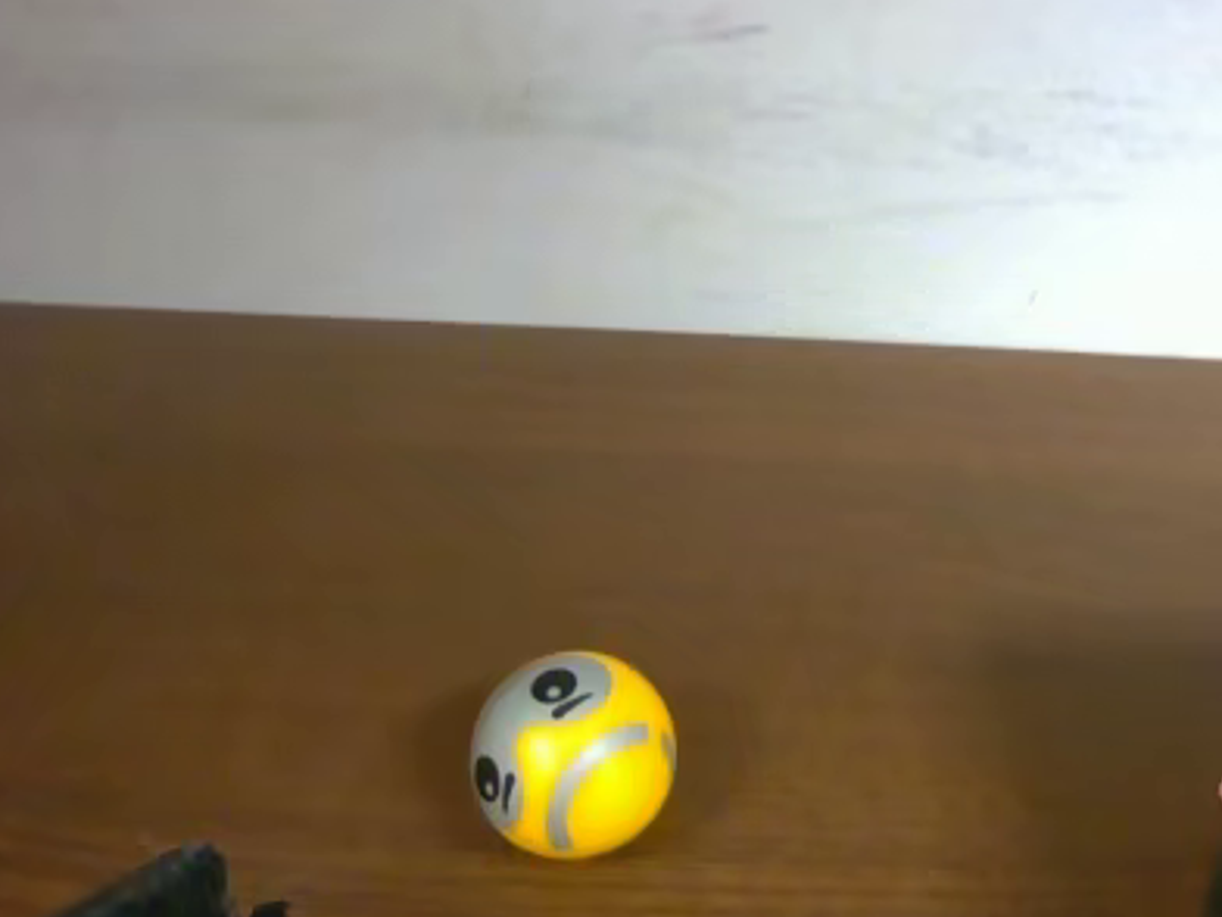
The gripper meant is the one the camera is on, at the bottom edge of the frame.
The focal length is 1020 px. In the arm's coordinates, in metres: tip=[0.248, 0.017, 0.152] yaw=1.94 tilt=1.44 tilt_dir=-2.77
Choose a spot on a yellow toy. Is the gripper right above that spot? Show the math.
Yellow toy: pixel (575, 734)
Going straight down, the gripper lands: below the image
Gap right in the image ≈ -0.039 m
Gap up in the image ≈ 0.137 m
Image right, in the arm's axes = (cos(yaw), sin(yaw)) = (cos(1.94), sin(1.94)) = (-0.361, 0.933)
Image up, in the arm's axes = (-sin(yaw), cos(yaw)) = (-0.933, -0.361)
Move = gap right × image right + gap up × image up = -0.039 × (-0.361, 0.933) + 0.137 × (-0.933, -0.361) = (-0.114, -0.086) m
Goal = tip + move = (0.248, 0.017) + (-0.114, -0.086) = (0.134, -0.069) m
Length of the move = √((-0.114)² + (-0.086)²) = 0.143 m
Lined up (within 0.02 m)? 0.143 ≥ 0.02, so no
